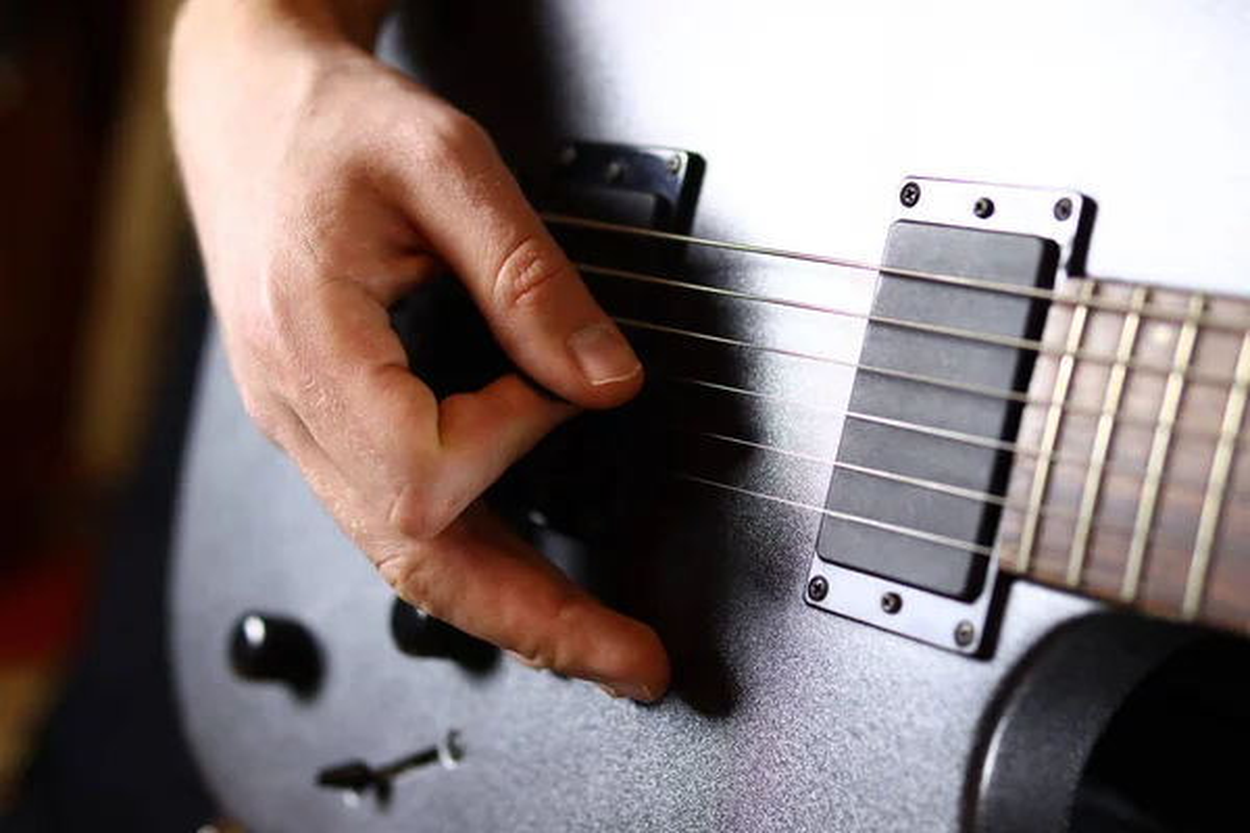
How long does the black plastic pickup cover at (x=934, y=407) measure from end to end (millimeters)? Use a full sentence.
At its longest, the black plastic pickup cover at (x=934, y=407) measures roughly 69 millimeters.

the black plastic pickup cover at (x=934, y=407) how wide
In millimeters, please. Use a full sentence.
The black plastic pickup cover at (x=934, y=407) measures 32 millimeters across.

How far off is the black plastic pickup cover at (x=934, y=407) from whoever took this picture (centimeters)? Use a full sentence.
In camera coordinates, the black plastic pickup cover at (x=934, y=407) has a depth of 36.9 centimeters.

